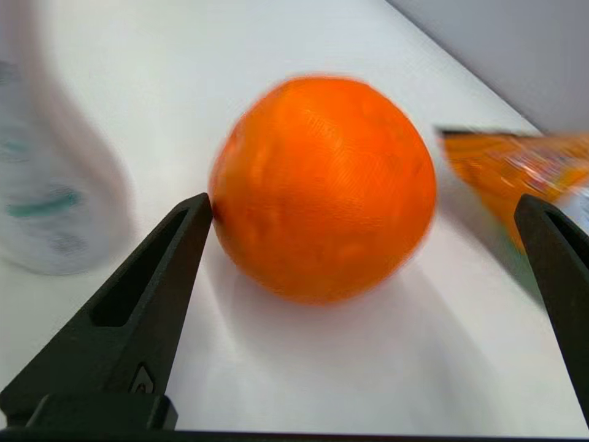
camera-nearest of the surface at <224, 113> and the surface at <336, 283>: the surface at <336, 283>
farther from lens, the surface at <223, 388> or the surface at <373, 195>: the surface at <223, 388>
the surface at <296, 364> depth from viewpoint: 6.3 inches
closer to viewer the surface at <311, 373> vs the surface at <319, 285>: the surface at <319, 285>
